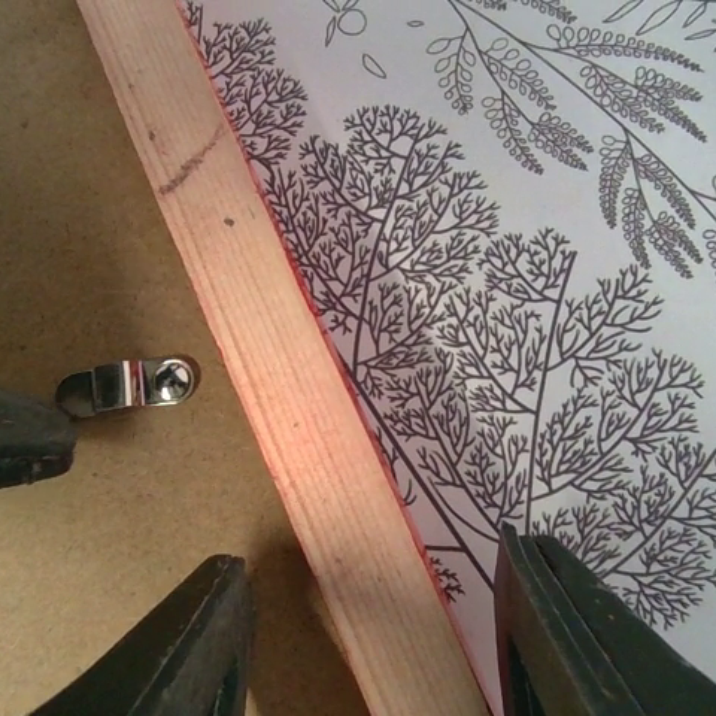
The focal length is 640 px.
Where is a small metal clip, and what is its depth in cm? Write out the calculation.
Location: (155, 381)
Endpoints: (56, 396), (197, 375)
Size in the image = sqrt((197 - 56)^2 + (396 - 375)^2) = 143 px
True size: about 2.3 cm
Distance from the camera = focal length * true size / size in the image = 640 * 2.3 / 143 = 10.3 cm
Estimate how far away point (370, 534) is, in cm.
8.9
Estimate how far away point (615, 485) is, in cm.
10.6
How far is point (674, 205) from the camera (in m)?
0.113
